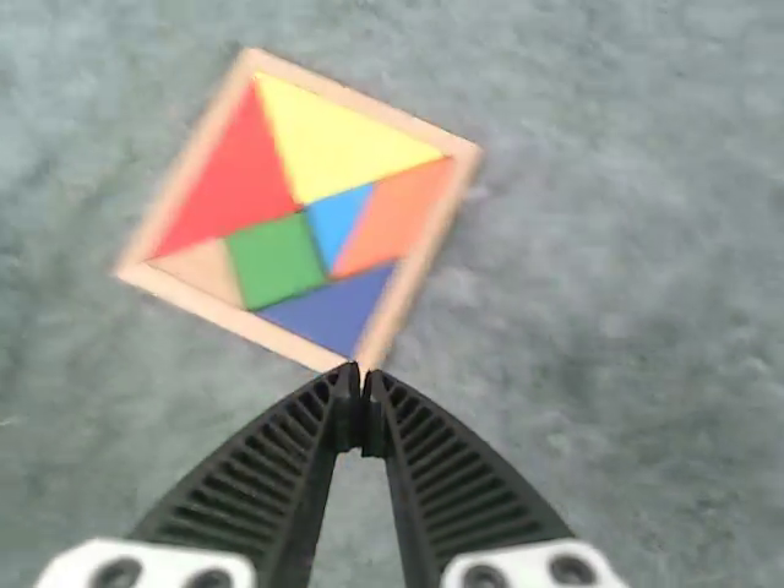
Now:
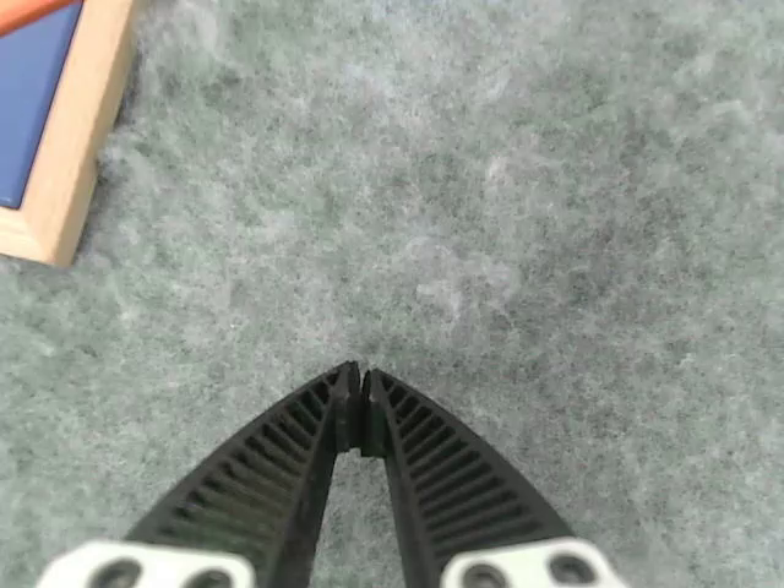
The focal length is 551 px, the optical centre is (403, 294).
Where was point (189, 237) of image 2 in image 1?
[429, 385]
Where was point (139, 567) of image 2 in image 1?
on the gripper
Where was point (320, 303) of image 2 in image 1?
[493, 435]
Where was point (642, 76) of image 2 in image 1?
[709, 329]
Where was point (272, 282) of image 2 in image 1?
[469, 418]
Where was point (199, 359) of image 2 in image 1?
hidden
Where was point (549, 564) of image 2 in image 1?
on the gripper
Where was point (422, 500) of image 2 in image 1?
on the gripper
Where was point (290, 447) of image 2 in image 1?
on the gripper
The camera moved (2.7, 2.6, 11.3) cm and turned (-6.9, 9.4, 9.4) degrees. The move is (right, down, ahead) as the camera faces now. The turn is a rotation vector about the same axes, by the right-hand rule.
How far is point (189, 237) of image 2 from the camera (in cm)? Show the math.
Match in image 1: (429, 385)
Lens distortion: small
With the camera's turn undone = (429, 385) rotated by (6.9, -9.4, -9.4) degrees = (348, 320)
Parallax in x = 348 - 189 = 159 px
Pixels from centre = 348 - 403 = -55 px
Depth = (focal length · move right - pixels from centre · move ahead) / parallax = (551 · 2.7 - (-55) · 11.3) / 159 = (1487.7 - (-621.5)) / 159 = 2109.2 / 159 = 13.3 cm
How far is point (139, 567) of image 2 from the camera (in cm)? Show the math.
Match in image 1: it moves with the camera, so can't triangulate
Depth ≈ 7.1 cm
